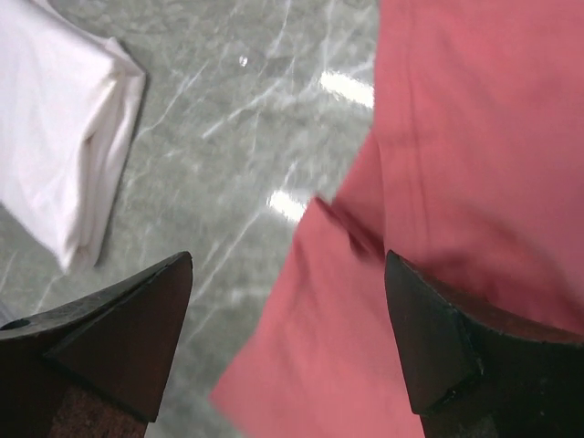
Query: Looking at the image, how far left or right of the fingertips is the folded white t-shirt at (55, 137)? In cm, please. Use signs: + is right.
Result: -23
Query: Would the gripper still be short of the folded white t-shirt after advancing 30 cm in the direction it points?
Result: no
